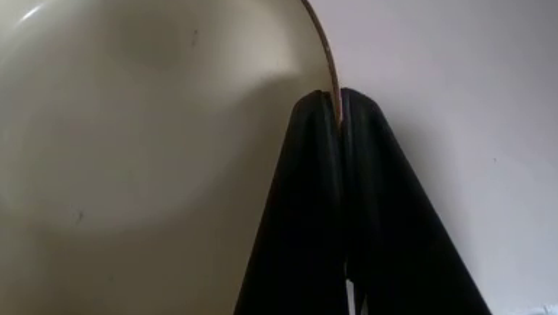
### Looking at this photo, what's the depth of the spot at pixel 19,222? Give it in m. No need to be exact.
0.17

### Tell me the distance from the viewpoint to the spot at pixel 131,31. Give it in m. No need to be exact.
0.17

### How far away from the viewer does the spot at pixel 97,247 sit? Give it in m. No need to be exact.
0.16

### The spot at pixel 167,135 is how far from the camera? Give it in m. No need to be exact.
0.16

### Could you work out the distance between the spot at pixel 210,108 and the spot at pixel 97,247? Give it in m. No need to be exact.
0.06

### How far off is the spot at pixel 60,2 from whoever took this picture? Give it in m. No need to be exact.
0.17

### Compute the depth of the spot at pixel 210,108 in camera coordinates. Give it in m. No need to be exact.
0.16

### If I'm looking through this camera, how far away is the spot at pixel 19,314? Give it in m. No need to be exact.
0.16

